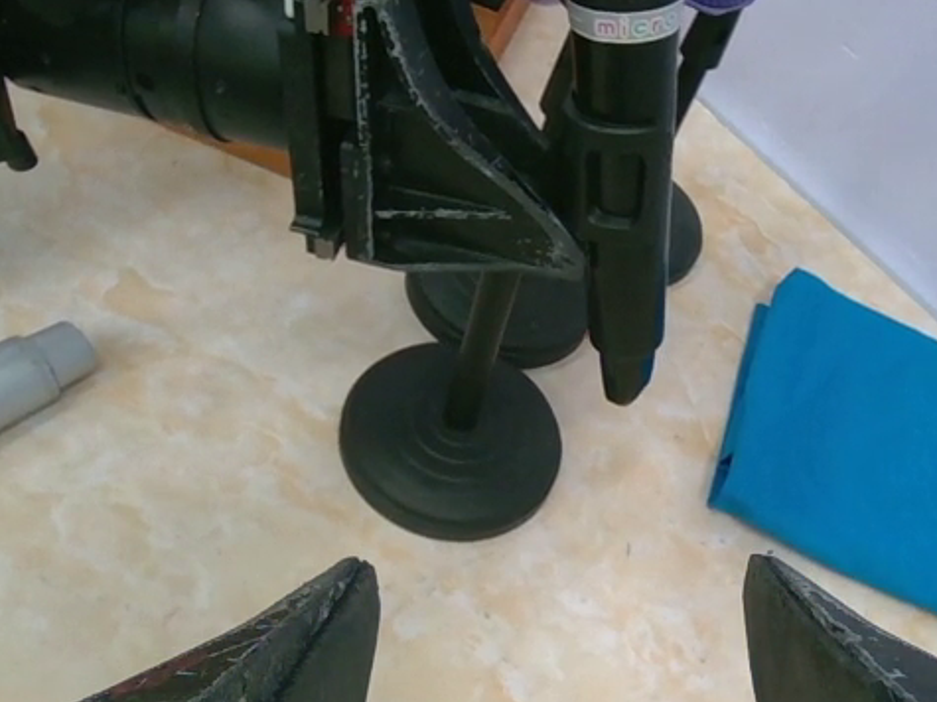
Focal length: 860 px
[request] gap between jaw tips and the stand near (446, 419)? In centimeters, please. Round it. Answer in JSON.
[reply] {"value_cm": 28}
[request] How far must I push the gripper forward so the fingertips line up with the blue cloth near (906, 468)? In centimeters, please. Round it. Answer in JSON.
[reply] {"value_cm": 24}
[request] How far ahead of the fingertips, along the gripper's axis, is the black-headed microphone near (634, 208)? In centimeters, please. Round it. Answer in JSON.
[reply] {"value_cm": 18}
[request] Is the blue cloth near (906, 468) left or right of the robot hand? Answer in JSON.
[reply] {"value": "right"}
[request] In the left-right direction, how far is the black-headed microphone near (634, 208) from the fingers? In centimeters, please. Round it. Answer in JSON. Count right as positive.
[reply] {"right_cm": 2}
